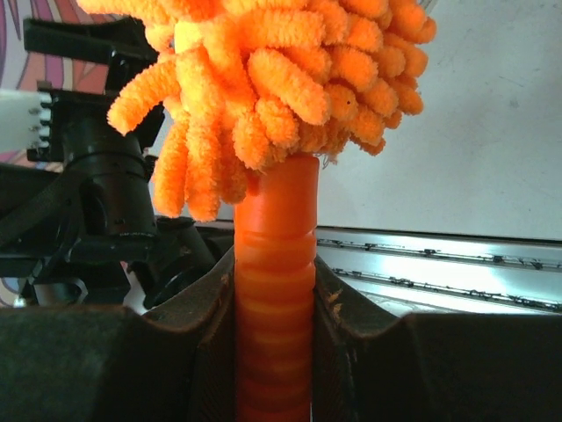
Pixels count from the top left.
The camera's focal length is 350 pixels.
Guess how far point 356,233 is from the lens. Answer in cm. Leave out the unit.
35.8
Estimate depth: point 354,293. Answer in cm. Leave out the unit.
9.5
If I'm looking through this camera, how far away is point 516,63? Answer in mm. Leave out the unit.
262
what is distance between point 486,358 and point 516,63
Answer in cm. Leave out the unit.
30.9
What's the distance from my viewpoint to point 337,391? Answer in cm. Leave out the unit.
6.3
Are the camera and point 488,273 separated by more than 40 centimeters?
no
